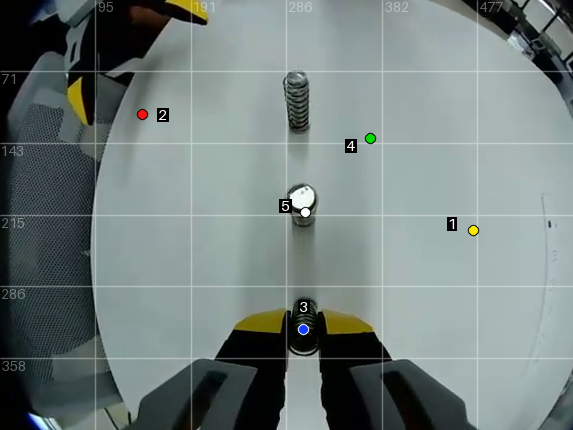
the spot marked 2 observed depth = 18.8 cm.
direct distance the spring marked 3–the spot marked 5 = 6.0 cm.
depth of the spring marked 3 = 10.0 cm.
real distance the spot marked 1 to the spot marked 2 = 35.6 cm.
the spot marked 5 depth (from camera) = 9.7 cm.
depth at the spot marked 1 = 13.7 cm.
